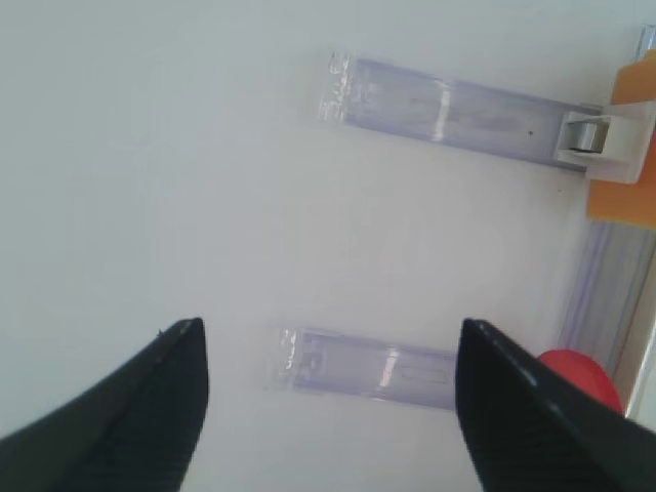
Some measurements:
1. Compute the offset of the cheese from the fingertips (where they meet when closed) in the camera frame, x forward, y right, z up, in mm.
(114, 141, 69)
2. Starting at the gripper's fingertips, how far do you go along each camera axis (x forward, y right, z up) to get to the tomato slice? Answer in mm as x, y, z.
(118, 122, -46)
